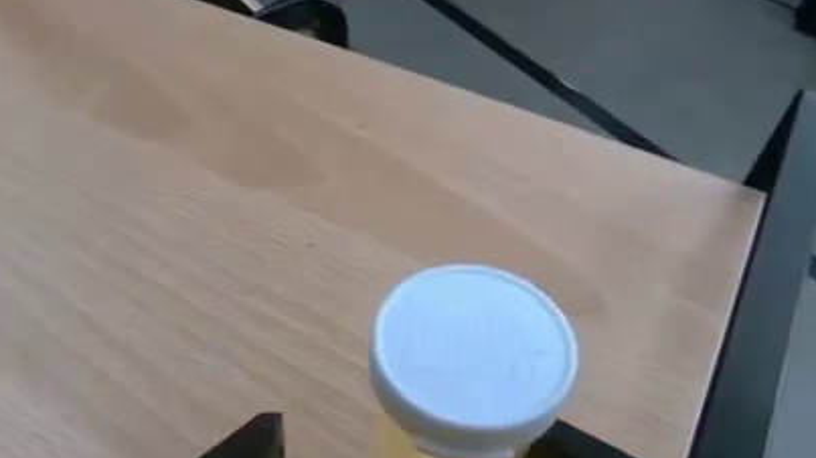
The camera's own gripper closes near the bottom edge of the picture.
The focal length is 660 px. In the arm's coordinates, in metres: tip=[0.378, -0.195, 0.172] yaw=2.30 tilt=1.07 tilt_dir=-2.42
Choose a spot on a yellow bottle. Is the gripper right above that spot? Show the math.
Yellow bottle: at (472, 335)
Where the gripper would land: (412, 434)
Offset right in the picture ≈ 0.005 m
Offset up in the picture ≈ -0.002 m
Picture right, in the arm's axes = (cos(yaw), sin(yaw)) = (cos(2.30), sin(2.30)) = (-0.666, 0.746)
Picture up, in the arm's axes = (-sin(yaw), cos(yaw)) = (-0.746, -0.666)
Move = offset right × picture right + offset up × picture up = 0.005 × (-0.666, 0.746) + (-0.002) × (-0.746, -0.666) = (-0.002, 0.005) m
Goal = tip + move = (0.378, -0.195) + (-0.002, 0.005) = (0.376, -0.190) m
Distance to move = √((-0.002)² + 0.005²) = 0.005 m
Lined up (within 0.02 m)? 0.005 < 0.02, so yes
